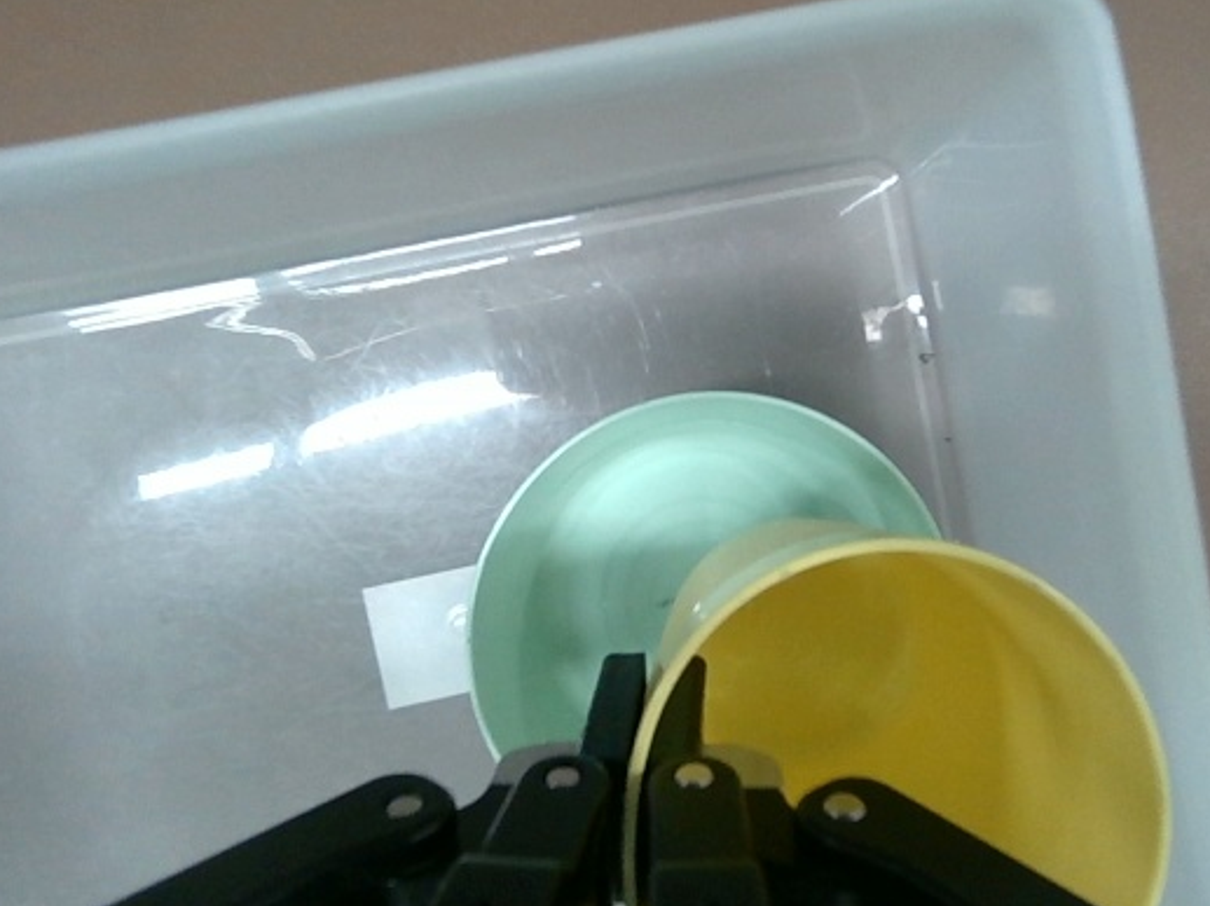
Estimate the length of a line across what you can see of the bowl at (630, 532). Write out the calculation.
Actual span ≈ 10.4 cm
Edges: (468, 648), (852, 432)
Apparent span = √((852 - 468)² + (648 - 432)²) = 441 px
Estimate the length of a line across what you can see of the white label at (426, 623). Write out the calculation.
Actual span ≈ 3.6 cm
Edges: (416, 577), (443, 698)
Apparent span = √((443 - 416)² + (698 - 577)²) = 124 px
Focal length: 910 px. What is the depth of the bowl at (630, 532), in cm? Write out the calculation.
Depth = focal length · actual span / apparent span = 910 · 10.4 / 441 = 21.5 cm
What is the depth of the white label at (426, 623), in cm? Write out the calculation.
Depth = focal length · actual span / apparent span = 910 · 3.6 / 124 = 26.4 cm
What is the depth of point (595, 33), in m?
0.262
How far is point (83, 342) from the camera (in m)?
0.251
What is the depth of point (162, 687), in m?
0.255
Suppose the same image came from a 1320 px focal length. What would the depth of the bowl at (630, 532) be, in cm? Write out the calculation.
Depth = focal length · actual span / apparent span = 1320 · 10.4 / 441 = 31.1 cm
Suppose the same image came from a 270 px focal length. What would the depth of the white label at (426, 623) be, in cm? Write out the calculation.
Depth = focal length · actual span / apparent span = 270 · 3.6 / 124 = 7.8 cm
